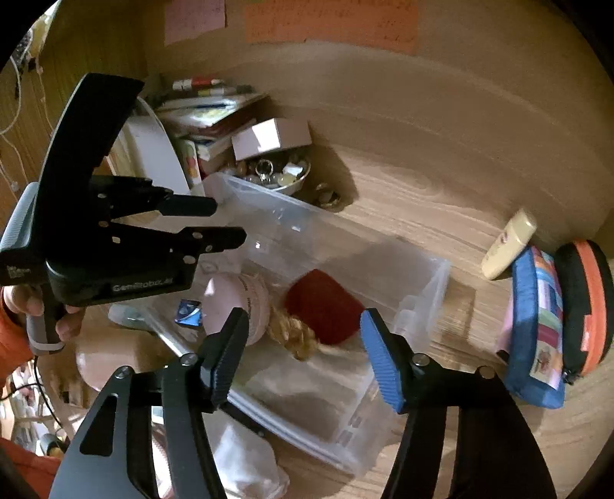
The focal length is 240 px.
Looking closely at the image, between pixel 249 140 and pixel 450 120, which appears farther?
pixel 249 140

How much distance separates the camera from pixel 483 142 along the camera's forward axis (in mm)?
177

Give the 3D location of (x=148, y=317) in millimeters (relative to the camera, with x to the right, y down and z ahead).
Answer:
(-113, 45, 141)

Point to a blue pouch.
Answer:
(537, 330)

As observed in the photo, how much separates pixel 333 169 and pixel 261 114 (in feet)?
0.424

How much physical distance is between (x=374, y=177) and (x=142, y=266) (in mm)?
276

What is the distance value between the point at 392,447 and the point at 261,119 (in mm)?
408

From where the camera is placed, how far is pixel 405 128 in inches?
8.58

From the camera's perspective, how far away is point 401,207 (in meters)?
0.296

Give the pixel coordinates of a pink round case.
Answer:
[242,303]

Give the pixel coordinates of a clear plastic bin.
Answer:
(422, 284)

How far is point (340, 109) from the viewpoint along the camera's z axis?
0.239m

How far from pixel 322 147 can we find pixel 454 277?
0.235m

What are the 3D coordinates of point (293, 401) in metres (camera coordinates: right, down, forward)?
(-0.008, 0.123, 0.172)

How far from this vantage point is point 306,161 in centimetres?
28.7

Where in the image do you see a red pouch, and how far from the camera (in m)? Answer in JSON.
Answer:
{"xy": [322, 303], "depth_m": 0.196}

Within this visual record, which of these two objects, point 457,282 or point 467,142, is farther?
point 457,282

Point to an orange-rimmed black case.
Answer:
(587, 303)

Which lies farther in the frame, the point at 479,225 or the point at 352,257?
the point at 479,225

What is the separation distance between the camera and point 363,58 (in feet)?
0.587

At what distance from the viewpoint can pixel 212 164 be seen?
265mm

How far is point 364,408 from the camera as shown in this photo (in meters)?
0.164

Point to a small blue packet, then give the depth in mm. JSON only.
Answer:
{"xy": [188, 311], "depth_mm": 212}
